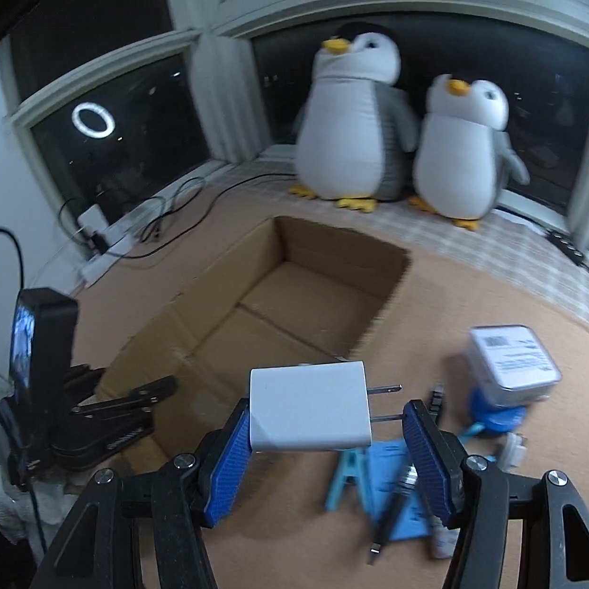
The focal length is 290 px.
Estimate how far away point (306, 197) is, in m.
0.436
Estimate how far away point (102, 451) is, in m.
0.129
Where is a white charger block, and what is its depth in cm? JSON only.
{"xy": [300, 406], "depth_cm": 10.7}
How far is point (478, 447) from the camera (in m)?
0.191
